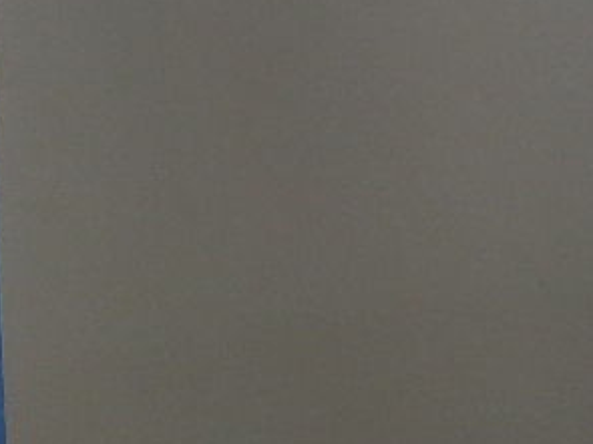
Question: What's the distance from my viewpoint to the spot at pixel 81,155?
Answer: Depth: 42.9 cm.

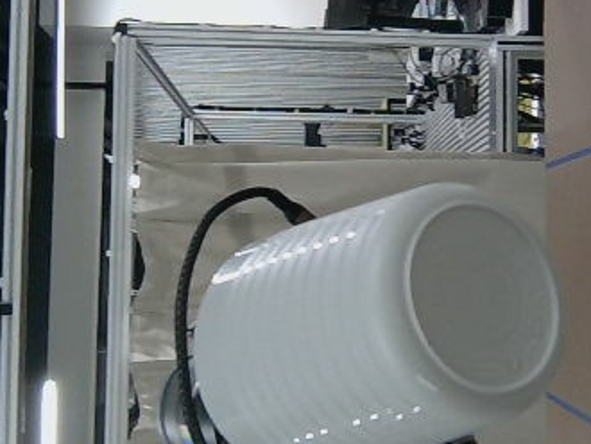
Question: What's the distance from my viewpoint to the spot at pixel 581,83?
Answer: Depth: 124.4 cm.

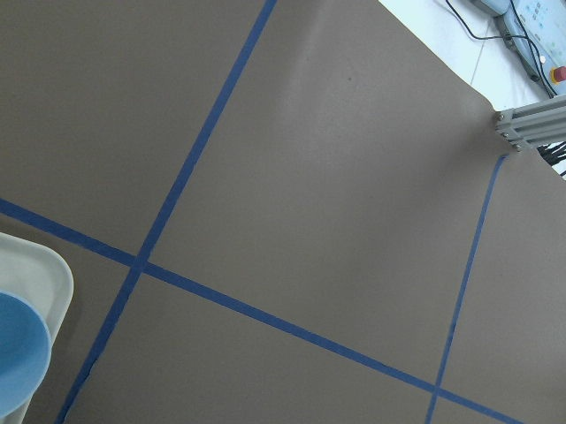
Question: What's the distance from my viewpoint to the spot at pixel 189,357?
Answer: Depth: 37.0 cm.

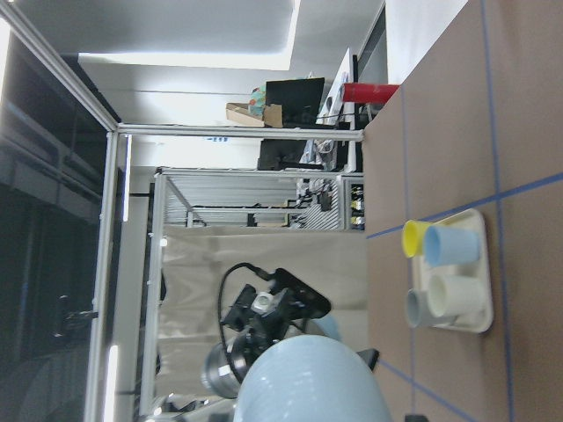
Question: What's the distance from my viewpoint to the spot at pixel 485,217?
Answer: Depth: 73.0 cm.

